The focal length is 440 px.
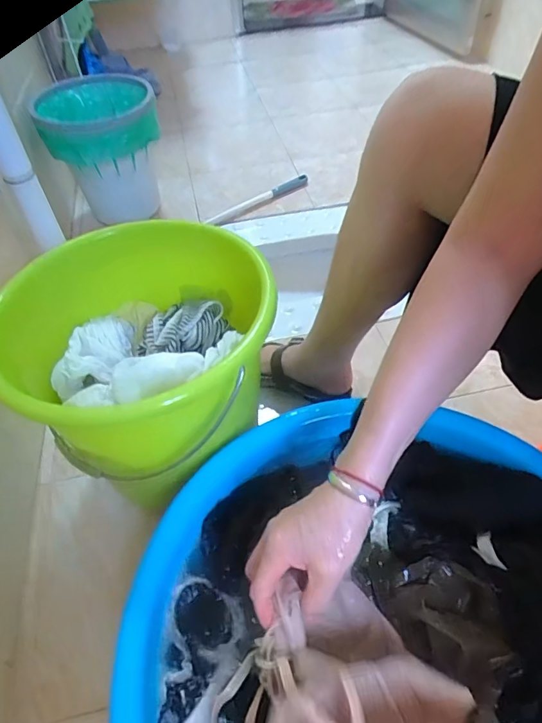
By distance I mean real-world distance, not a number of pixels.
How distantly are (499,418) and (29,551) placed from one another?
740 millimetres

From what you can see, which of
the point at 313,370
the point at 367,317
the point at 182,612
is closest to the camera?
the point at 182,612

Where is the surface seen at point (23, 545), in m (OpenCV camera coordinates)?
(-0.351, 0.261, 0.629)

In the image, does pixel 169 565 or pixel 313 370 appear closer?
pixel 169 565

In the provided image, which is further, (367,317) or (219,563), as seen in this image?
(367,317)

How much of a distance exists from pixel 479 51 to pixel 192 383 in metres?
1.972

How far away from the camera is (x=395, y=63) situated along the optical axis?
1.781 m

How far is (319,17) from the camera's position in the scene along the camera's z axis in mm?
2234

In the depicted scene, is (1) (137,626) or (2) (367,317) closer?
(1) (137,626)

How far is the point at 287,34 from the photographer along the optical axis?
6.562 ft

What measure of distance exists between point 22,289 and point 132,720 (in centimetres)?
47.0

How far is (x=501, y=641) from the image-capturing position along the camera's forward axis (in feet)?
1.155

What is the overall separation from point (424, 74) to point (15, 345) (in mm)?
563

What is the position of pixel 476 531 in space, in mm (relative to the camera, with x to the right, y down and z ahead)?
(211, 174, 455)

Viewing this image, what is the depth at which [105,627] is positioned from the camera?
1.777ft

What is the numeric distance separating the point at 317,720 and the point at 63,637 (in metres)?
0.369

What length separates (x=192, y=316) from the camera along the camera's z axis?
0.597m

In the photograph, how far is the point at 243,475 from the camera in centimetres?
51.9

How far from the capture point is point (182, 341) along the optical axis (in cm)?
57.4

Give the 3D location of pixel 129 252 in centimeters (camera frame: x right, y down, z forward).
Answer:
(-18.8, -14.4, 58.8)

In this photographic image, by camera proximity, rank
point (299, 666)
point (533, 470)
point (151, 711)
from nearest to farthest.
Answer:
point (299, 666) < point (151, 711) < point (533, 470)

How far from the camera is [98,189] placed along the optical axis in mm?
1011

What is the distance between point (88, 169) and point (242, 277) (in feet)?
1.919
